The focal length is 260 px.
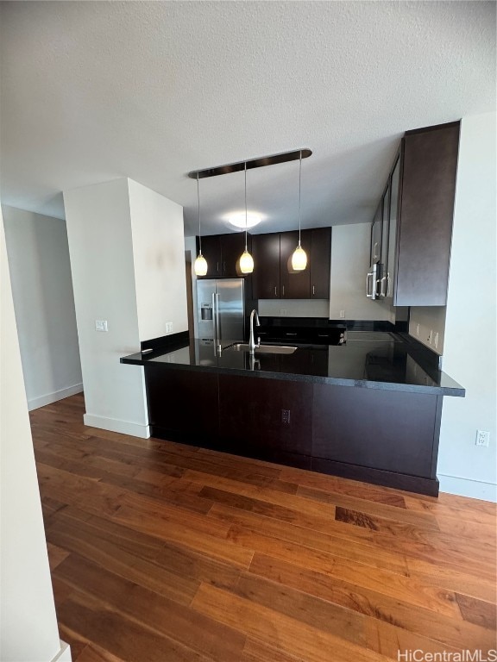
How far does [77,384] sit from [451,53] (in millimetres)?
5011

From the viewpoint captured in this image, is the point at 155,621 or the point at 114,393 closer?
the point at 155,621

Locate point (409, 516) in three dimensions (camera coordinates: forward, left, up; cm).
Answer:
(168, -105, -121)

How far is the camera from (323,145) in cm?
182

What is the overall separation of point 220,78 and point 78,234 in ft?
6.87

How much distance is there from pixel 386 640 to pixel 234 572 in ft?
2.29

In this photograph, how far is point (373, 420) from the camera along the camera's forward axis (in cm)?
192

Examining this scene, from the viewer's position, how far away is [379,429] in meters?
1.91

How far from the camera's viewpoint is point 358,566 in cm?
136

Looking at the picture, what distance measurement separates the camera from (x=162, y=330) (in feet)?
9.20

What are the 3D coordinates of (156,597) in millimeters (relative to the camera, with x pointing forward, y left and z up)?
(1224, 437, -1269)

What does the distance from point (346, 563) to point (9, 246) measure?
4.45 meters

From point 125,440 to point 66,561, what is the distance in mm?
1268

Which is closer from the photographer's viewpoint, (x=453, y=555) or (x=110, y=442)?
(x=453, y=555)

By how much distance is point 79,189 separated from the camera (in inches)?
99.9

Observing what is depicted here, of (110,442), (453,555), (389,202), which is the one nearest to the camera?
(453,555)

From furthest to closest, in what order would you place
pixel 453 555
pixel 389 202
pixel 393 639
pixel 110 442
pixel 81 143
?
1. pixel 110 442
2. pixel 389 202
3. pixel 81 143
4. pixel 453 555
5. pixel 393 639

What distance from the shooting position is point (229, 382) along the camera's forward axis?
2.24 m

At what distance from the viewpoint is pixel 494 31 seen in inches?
41.3

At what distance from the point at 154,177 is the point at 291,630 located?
309 cm

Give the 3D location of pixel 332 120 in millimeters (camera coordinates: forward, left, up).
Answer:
(1562, -510, 1280)

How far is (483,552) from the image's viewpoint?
1440mm

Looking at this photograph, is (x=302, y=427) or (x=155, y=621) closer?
(x=155, y=621)
